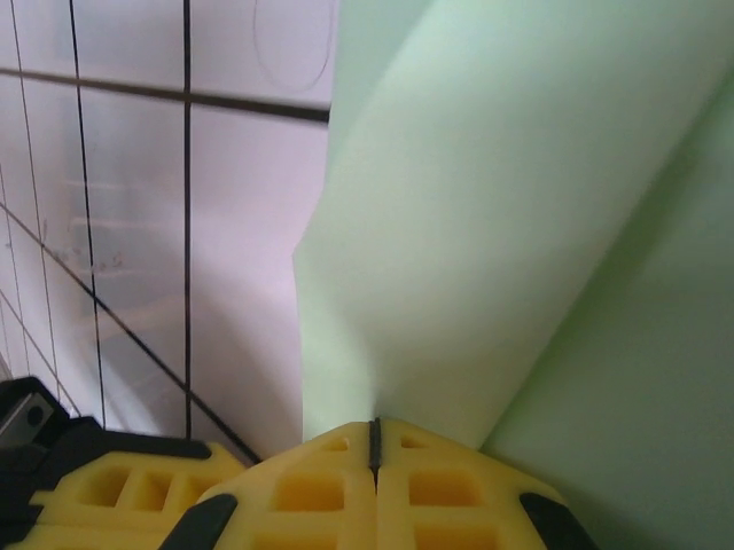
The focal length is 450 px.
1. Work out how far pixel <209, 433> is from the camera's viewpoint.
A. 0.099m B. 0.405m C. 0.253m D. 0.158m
D
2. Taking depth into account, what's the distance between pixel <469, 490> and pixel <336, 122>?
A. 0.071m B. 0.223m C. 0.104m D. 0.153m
A
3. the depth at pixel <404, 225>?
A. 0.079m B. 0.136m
A
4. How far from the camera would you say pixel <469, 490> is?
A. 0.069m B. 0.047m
A
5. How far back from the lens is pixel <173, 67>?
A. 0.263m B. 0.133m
B
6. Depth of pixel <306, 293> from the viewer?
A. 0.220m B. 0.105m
B
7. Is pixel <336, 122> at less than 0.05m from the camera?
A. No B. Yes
A
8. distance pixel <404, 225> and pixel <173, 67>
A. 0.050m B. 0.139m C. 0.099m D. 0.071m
C
